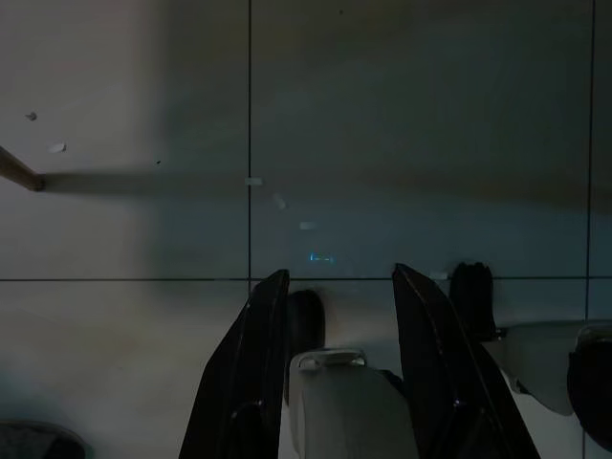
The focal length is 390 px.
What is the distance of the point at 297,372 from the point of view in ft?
1.11

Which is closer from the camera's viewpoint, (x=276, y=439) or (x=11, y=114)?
(x=276, y=439)

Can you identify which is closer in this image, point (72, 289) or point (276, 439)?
point (276, 439)

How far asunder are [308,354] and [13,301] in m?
0.51

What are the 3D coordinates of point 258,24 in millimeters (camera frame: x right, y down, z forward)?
(-84, -331, 632)

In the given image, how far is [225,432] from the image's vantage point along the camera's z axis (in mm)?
65

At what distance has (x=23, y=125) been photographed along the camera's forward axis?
1.962 feet

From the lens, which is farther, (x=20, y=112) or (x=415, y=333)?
(x=20, y=112)

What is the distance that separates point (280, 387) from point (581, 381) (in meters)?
0.41

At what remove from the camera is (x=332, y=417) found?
217 millimetres

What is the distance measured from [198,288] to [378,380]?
16.75 inches

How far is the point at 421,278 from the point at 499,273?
0.64m

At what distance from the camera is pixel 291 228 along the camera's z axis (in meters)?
0.63

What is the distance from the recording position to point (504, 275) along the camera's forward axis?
2.165 ft

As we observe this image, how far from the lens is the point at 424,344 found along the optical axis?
0.282ft

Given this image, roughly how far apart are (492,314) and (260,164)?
0.47 metres

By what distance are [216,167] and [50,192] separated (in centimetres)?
26.1

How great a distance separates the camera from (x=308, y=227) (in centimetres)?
62.9

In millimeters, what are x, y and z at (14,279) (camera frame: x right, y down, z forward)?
(-458, 83, 593)

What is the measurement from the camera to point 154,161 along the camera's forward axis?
614 mm

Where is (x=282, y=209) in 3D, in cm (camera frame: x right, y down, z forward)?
(-4.4, -2.7, 62.6)
